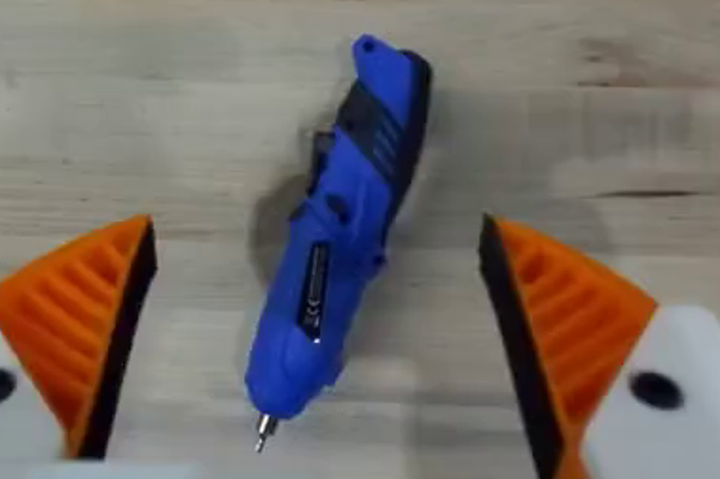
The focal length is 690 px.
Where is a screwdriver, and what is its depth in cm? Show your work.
Pixel: (334, 275)
Edges: (272, 432), (400, 49)
Size in pixels = sqrt((400 - 272)^2 + (432 - 49)^2) = 404 px
Physical size: about 21.9 cm
Distance = focal length * physical size / size in pixels = 690 * 21.9 / 404 = 37.4 cm
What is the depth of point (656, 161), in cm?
38.3
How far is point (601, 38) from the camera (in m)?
0.38
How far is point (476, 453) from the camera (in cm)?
39.4
